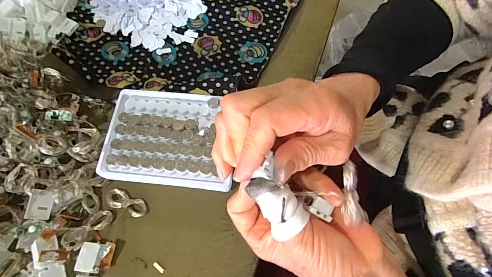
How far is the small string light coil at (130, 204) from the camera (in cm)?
28.6
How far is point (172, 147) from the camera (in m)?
0.28
